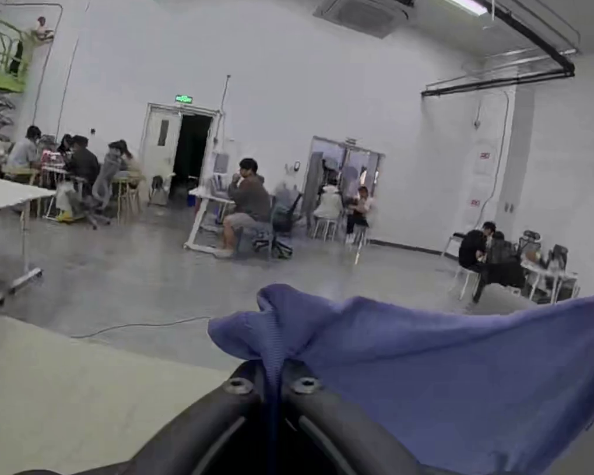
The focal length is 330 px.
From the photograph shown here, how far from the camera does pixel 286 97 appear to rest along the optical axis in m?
6.449

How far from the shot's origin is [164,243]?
4184mm

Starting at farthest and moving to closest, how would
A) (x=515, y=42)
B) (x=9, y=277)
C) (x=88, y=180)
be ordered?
(x=515, y=42), (x=88, y=180), (x=9, y=277)

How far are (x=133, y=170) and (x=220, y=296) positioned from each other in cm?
320.7

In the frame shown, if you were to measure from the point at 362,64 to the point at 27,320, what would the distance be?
24.028 ft

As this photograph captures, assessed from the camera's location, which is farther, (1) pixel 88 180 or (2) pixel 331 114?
(2) pixel 331 114

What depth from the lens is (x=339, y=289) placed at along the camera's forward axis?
407.6cm

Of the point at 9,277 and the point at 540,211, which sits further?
the point at 540,211

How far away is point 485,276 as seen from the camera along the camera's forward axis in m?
4.293

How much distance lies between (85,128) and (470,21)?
8431mm

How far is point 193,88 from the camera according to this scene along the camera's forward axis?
601.4 cm

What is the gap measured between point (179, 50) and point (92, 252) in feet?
15.565

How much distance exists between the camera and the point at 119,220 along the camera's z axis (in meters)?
4.645

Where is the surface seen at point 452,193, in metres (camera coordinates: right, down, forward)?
(3.903, -1.056, 7.715)

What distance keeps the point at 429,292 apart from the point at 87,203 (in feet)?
16.512

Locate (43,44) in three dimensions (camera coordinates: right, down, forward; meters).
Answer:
(-5.440, -4.161, 4.929)

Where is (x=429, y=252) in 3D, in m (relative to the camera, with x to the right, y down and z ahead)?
(3.337, 0.406, 7.993)

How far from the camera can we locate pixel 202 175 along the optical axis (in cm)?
647.4

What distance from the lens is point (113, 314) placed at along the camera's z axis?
2150 millimetres

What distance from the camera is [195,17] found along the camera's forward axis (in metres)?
5.629

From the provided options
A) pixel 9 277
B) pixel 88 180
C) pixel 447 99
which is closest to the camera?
pixel 9 277

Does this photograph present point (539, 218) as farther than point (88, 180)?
Yes

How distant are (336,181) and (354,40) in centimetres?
320.2
